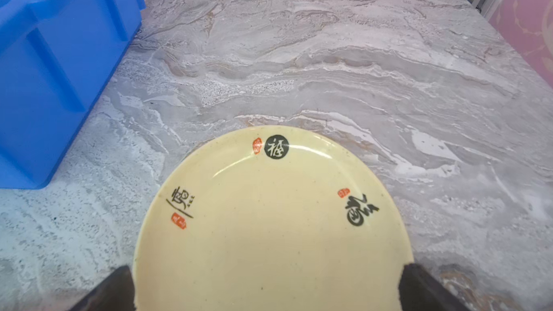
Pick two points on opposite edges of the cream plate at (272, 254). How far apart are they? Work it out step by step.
Real span ~ 15.2 cm
Edges: (136, 249), (410, 249)
Span in pixels = 410 - 136 = 274 px
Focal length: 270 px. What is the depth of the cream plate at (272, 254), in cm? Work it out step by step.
Distance = focal length * real span / span in pixels = 270 * 15.2 / 274 = 15.0 cm
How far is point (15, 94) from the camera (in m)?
0.162
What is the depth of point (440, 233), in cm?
17.2
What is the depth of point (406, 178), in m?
0.197
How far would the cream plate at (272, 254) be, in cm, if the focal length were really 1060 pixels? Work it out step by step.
Distance = focal length * real span / span in pixels = 1060 * 15.2 / 274 = 58.8 cm
